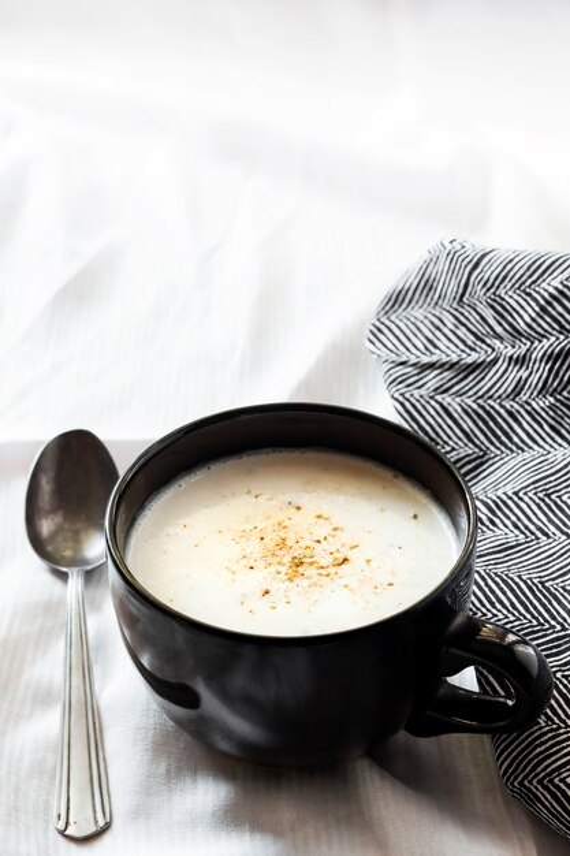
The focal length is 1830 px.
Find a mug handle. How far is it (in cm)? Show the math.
Pixel: (481, 704)
Endpoints: (406, 726), (539, 651)
Apparent size = √((539 − 406)² + (726 − 651)²) = 153 px
True size ≈ 4.4 cm
Depth = focal length × true size ÷ apparent size = 1830 × 4.4 ÷ 153 = 52.6 cm
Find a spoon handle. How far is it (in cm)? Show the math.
Pixel: (81, 732)
Endpoints: (75, 570), (84, 836)
Apparent size = √((84 − 75)² + (836 − 570)²) = 266 px
True size ≈ 8.2 cm
Depth = focal length × true size ÷ apparent size = 1830 × 8.2 ÷ 266 = 56.4 cm
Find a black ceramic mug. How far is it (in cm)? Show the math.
Pixel: (324, 666)
Endpoints: (111, 514), (533, 719)
Apparent size = √((533 − 111)² + (719 − 514)²) = 469 px
True size ≈ 13.5 cm
Depth = focal length × true size ÷ apparent size = 1830 × 13.5 ÷ 469 = 52.7 cm
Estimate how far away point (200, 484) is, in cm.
60.6
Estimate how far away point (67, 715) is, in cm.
58.1
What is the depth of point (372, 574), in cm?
56.2
